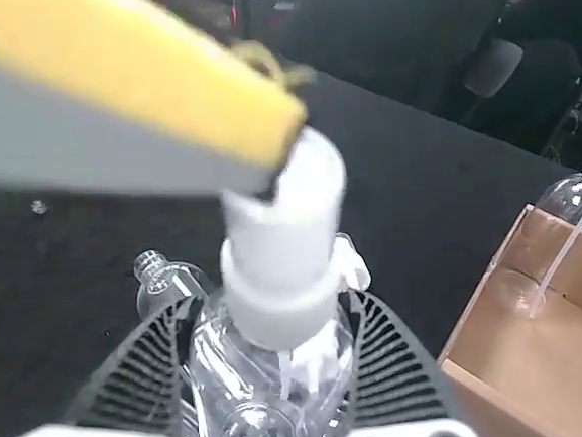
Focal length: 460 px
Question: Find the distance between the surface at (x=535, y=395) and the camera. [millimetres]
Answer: 255 millimetres, roughly.

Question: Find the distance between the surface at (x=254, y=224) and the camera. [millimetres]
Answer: 84 millimetres, roughly.

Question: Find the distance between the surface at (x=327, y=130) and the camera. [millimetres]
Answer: 393 millimetres, roughly.

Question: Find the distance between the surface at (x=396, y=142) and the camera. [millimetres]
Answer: 395 millimetres, roughly.

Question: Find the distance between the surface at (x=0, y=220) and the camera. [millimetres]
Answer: 289 millimetres, roughly.

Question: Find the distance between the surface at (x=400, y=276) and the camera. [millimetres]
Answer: 299 millimetres, roughly.

